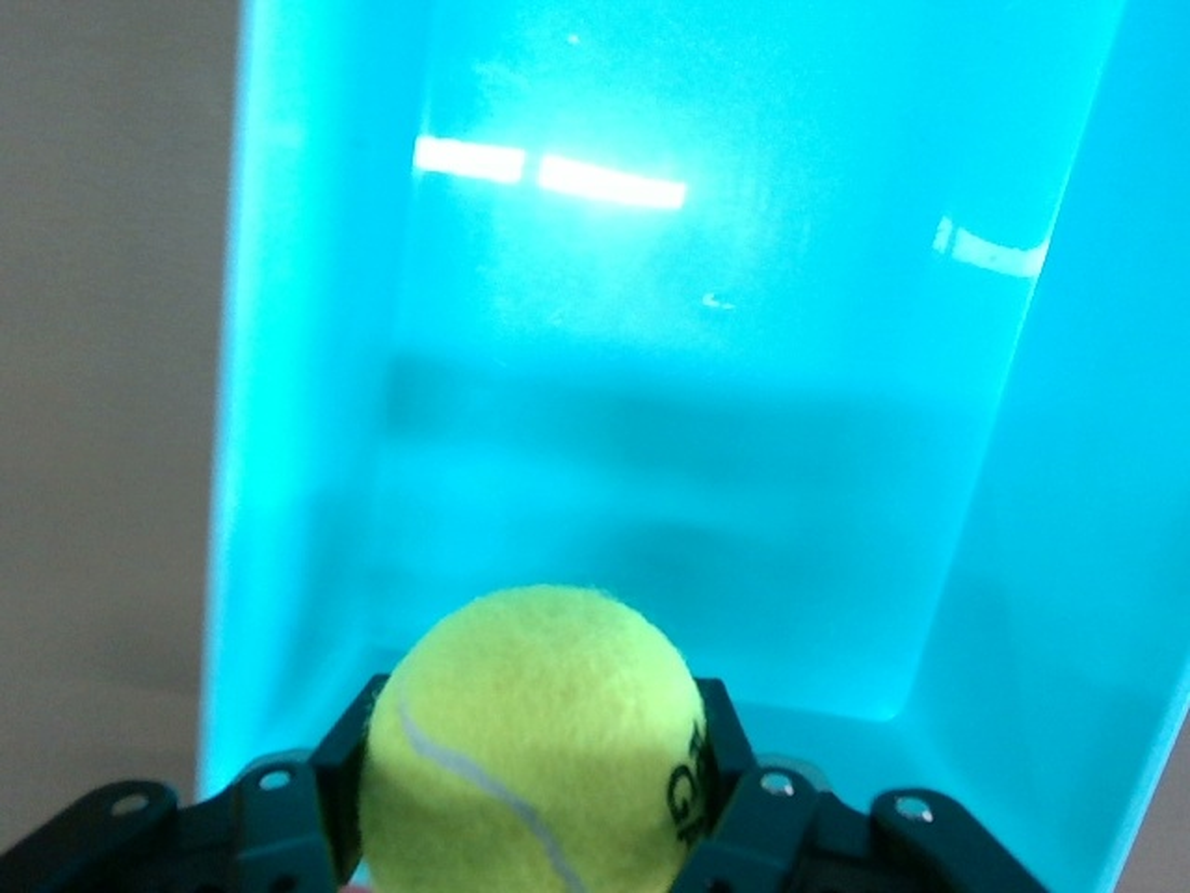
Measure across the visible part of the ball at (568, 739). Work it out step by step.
Physical span: about 6.1 cm
Endpoints: (367, 739), (705, 739)
Span in pixels = 705 - 367 = 338 px
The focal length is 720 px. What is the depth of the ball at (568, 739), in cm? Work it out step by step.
Distance from the camera = focal length * physical span / span in pixels = 720 * 6.1 / 338 = 13.0 cm
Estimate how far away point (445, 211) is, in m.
0.241
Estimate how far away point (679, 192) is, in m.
0.243
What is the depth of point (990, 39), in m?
0.236
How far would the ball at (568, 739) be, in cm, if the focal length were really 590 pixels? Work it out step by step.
Distance from the camera = focal length * physical span / span in pixels = 590 * 6.1 / 338 = 10.6 cm
